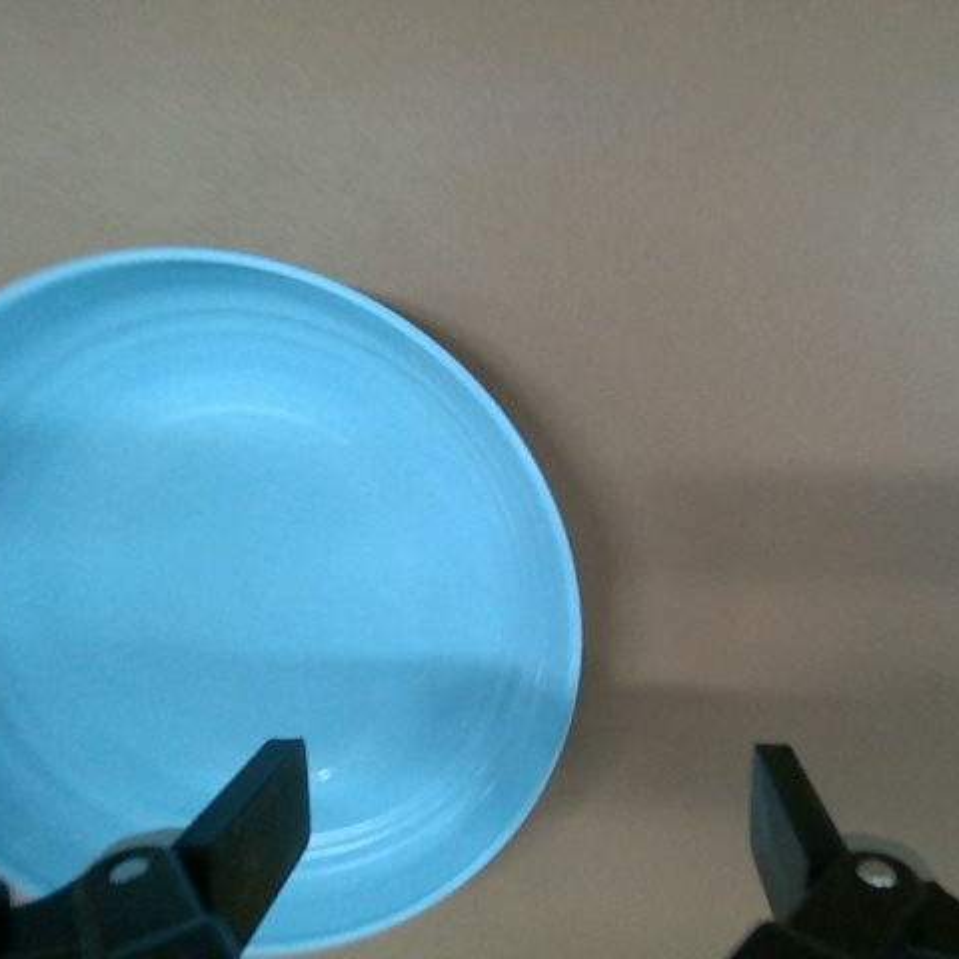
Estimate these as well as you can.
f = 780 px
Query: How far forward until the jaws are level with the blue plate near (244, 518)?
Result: 6.4 cm
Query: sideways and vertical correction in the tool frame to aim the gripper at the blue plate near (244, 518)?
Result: 8.7 cm to the left, 4.2 cm up
